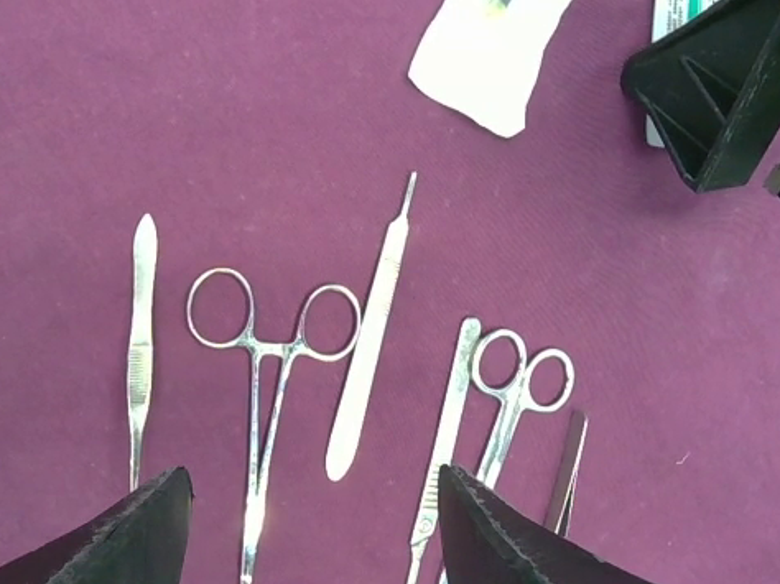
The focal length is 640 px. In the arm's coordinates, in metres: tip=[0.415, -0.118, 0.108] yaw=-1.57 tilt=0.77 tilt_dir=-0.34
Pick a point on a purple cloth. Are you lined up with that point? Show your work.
Purple cloth: pixel (9, 114)
Spot straight below the gripper: (249, 409)
Offset right in the picture: about -0.074 m
Offset up in the picture: about 0.097 m
Picture right, in the arm's axes = (cos(yaw), sin(yaw)) = (cos(-1.57), sin(-1.57)) = (0.001, -1.000)
Picture up, in the arm's axes = (-sin(yaw), cos(yaw)) = (1.000, 0.001)
Move = offset right * picture right + offset up * picture up = -0.074 * (0.001, -1.000) + 0.097 * (1.000, 0.001) = (0.097, 0.074) m
Target = tip + move = (0.415, -0.118) + (0.097, 0.074) = (0.512, -0.044) m
Length of the move = sqrt(0.097^2 + 0.074^2) = 0.122 m
Lined up (within 0.02 m)? 0.122 >= 0.02, so no
